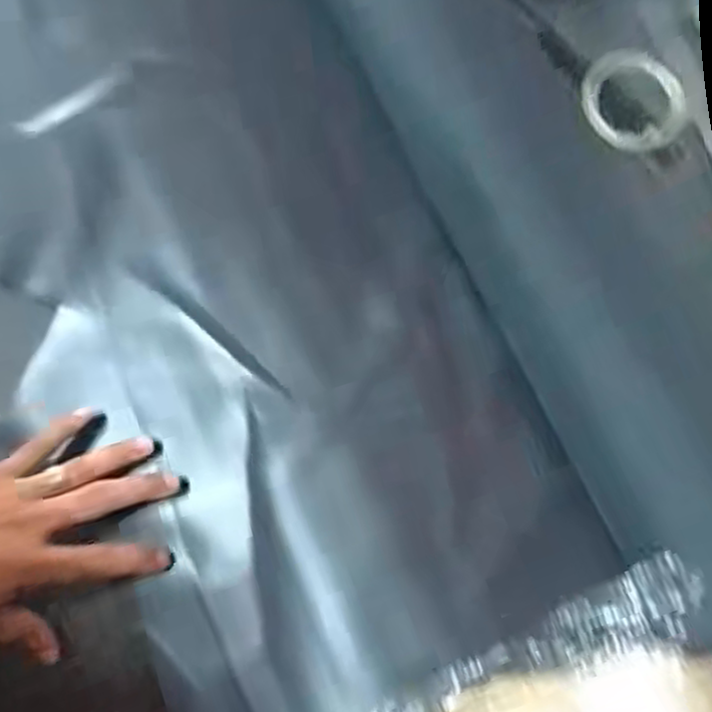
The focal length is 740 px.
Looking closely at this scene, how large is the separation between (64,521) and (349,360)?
0.247 meters

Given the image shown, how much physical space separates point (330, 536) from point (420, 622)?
0.311 ft

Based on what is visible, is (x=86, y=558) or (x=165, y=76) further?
(x=165, y=76)

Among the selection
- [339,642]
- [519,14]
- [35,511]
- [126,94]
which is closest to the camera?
[35,511]

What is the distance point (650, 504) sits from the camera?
629 millimetres

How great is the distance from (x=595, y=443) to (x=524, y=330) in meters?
0.115

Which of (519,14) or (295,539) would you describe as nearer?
(295,539)

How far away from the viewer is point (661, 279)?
0.625 m

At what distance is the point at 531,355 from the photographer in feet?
2.159

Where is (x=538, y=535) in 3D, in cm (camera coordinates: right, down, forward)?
(15.1, 14.9, 61.8)

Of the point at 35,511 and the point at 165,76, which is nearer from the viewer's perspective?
the point at 35,511

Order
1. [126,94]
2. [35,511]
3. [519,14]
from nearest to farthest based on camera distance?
1. [35,511]
2. [126,94]
3. [519,14]

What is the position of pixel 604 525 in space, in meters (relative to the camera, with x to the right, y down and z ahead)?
(0.212, 0.145, 0.635)

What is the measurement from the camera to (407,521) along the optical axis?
598mm

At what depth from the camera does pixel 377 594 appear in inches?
22.47

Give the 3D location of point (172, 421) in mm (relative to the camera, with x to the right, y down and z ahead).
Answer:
(-137, 49, 557)

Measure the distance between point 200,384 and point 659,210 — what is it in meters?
0.406

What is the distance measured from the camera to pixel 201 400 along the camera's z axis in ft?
1.834

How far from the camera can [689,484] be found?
620 mm

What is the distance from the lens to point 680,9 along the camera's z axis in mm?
693

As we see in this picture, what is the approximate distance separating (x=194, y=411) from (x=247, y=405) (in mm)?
40

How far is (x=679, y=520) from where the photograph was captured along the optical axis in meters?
0.624

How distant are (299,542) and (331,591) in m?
0.044
